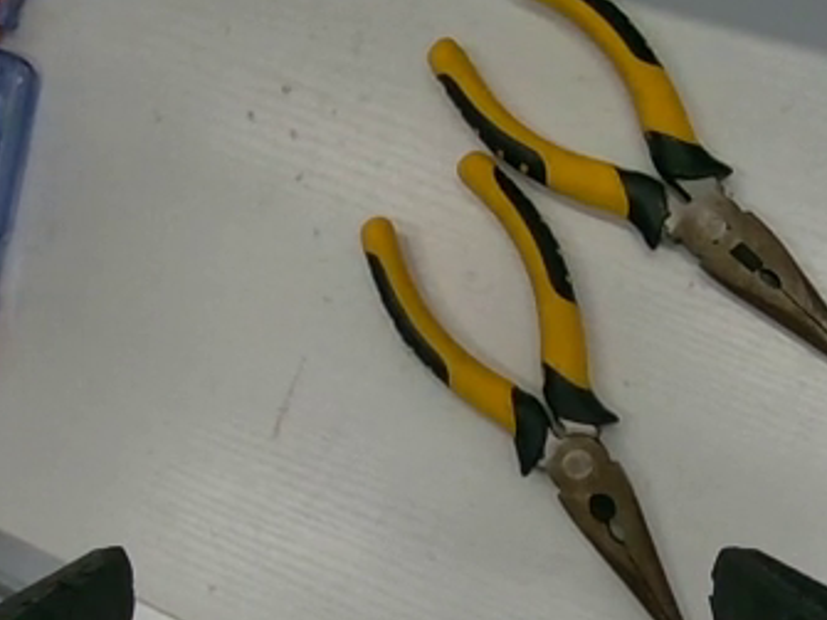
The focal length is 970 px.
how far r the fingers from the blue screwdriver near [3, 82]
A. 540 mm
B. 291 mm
B.
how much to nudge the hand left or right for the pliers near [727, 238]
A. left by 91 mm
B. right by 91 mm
B.
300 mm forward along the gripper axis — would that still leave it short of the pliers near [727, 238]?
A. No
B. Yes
A.
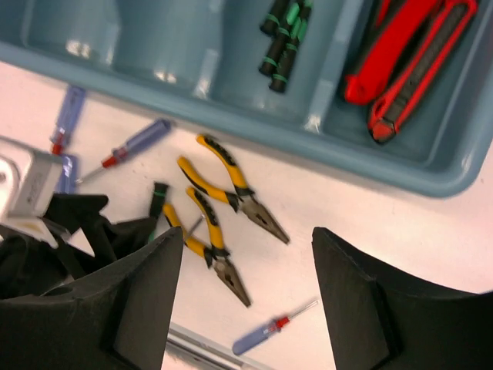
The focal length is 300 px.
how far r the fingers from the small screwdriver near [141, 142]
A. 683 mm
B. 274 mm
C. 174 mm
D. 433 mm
B.
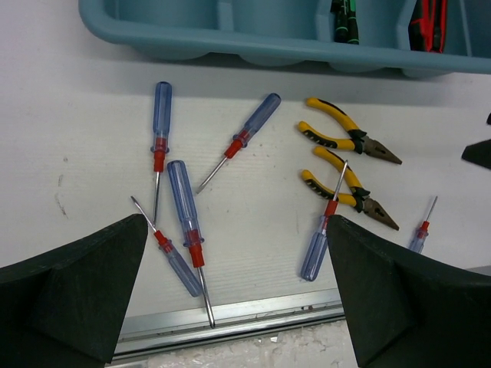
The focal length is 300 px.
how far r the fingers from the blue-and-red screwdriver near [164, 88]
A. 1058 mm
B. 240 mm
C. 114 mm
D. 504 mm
B.
